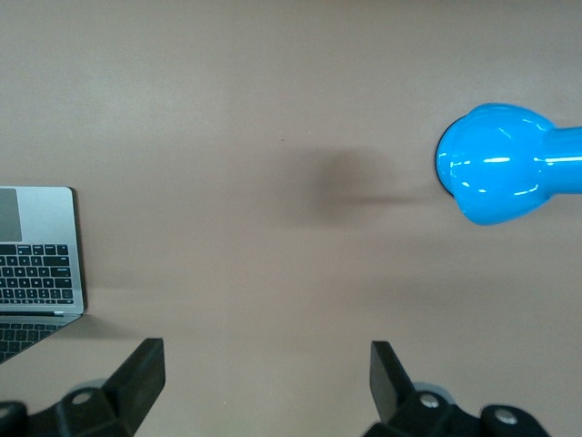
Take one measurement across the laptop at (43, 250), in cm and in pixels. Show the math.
Physical span ~ 23.3 cm
Edge pixels: (43, 187), (43, 338)
Span in pixels = 338 - 187 = 151 px
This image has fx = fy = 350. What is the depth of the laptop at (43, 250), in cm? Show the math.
Distance = focal length * physical span / span in pixels = 350 * 23.3 / 151 = 54.0 cm
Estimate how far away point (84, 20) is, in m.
0.51
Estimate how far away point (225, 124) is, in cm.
53.7
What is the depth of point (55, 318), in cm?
57.7
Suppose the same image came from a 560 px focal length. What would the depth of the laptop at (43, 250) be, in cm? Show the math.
Distance = focal length * physical span / span in pixels = 560 * 23.3 / 151 = 86.4 cm
